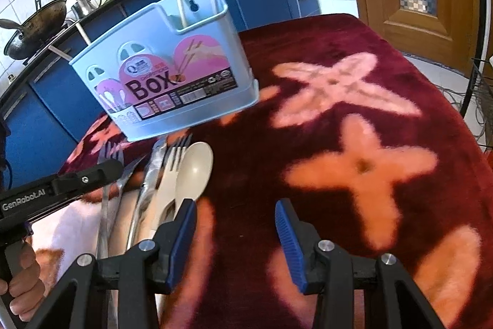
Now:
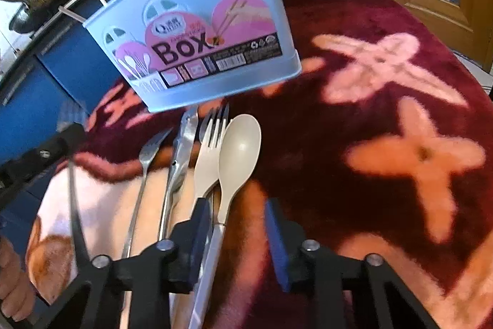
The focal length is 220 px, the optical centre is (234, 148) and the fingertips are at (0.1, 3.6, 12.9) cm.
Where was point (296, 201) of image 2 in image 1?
[237, 214]
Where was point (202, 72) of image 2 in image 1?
[169, 105]
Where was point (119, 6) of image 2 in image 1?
[97, 49]
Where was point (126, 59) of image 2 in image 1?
[105, 95]
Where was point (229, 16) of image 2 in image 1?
[187, 56]
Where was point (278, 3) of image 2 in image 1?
[230, 40]
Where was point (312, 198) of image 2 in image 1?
[251, 211]
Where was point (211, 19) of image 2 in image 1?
[172, 59]
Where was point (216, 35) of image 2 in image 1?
[177, 73]
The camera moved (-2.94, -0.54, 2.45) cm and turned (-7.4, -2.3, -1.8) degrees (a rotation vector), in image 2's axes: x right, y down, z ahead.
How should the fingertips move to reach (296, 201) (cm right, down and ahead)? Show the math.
Same point in image 1: (237, 214)
Lens distortion: small
With the camera's turn undone = (237, 214) rotated by (7.4, 2.3, 1.8) degrees = (244, 184)
Parallax in x = 244 − 296 = -52 px
Pixels from centre = 244 − 234 = 10 px
Depth = (focal length × move right − pixels from centre × move ahead) ÷ parallax = (220 × (-2.94) − 10 × 2.45) ÷ (-52) = (-646.8 − 24.5) ÷ (-52) = -671.3 ÷ (-52) = 12.9 cm
Right of the camera ≈ 3.8 cm
Down from the camera ≈ 3.2 cm
Offset = (right, down, depth) − fingertips = (3.8, 3.2, 12.9) − (0.1, 3.6, 12.9) = (3.7, -0.4, 0.0) cm
Between the fingers? maybe
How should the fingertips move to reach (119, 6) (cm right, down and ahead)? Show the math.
Same point in image 1: (97, 49)
Lens distortion: too large to triangulate
Depth ≈ 14.3 cm
Right of the camera ≈ -10.1 cm
Down from the camera ≈ -12.4 cm
Offset = (right, down, depth) − fingertips = (-10.1, -12.4, 14.3) − (0.1, 3.6, 12.9) = (-10.2, -16.0, 1.4) cm
Between the fingers? no
